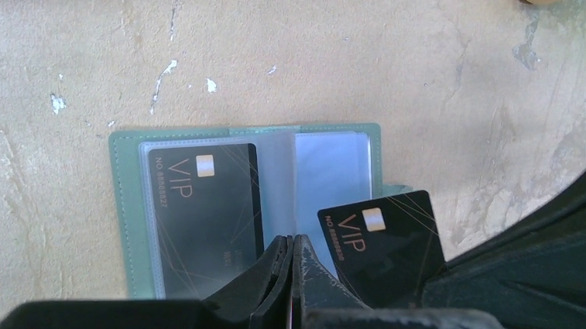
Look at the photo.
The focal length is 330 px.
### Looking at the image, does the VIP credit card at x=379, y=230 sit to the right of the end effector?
Yes

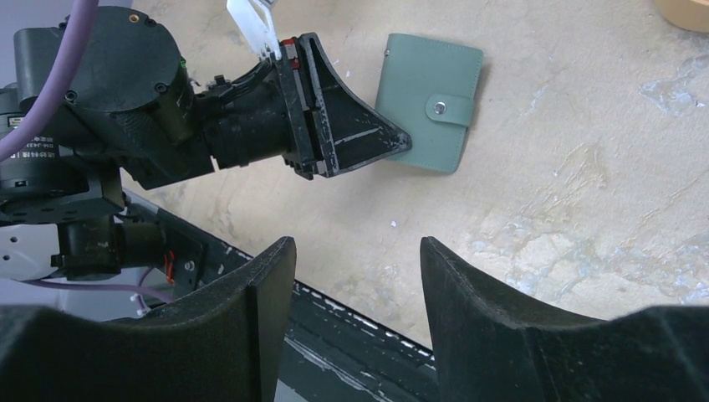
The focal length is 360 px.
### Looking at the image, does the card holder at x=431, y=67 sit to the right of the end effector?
Yes

